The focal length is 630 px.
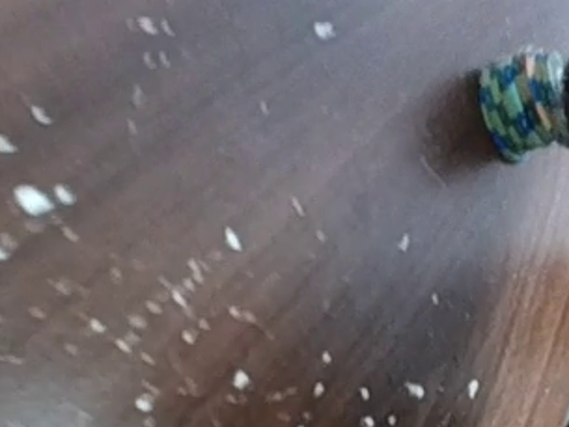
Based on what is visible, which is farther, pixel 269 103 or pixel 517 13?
pixel 517 13

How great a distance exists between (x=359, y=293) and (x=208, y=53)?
6.9 centimetres

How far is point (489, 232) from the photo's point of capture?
21.7 cm

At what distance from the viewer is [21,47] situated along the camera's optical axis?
4.22 inches

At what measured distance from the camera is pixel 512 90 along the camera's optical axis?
0.23 m

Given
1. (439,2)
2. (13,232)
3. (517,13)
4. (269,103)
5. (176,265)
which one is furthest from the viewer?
(517,13)

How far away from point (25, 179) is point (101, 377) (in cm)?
3.7

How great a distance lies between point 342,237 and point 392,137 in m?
0.04

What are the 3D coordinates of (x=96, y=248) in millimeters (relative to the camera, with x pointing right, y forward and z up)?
(-33, 108, -6)

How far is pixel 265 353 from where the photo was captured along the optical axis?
0.13m

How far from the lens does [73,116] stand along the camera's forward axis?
4.40 inches

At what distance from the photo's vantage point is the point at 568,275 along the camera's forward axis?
0.27 metres

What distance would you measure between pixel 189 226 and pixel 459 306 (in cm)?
10.3

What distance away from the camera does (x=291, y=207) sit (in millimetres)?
147

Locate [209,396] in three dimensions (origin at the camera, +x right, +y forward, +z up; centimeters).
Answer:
(-1.4, 11.7, -3.5)

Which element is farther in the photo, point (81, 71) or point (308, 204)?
point (308, 204)

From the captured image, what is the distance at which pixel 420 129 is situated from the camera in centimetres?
19.9

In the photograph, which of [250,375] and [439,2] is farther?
[439,2]

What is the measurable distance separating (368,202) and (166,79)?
66 mm

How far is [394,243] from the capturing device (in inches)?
6.82

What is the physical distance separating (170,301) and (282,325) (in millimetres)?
29

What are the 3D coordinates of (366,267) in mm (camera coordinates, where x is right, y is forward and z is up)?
(21, 161, -14)

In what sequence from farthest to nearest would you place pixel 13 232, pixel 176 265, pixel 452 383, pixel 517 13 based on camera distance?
pixel 517 13 → pixel 452 383 → pixel 176 265 → pixel 13 232
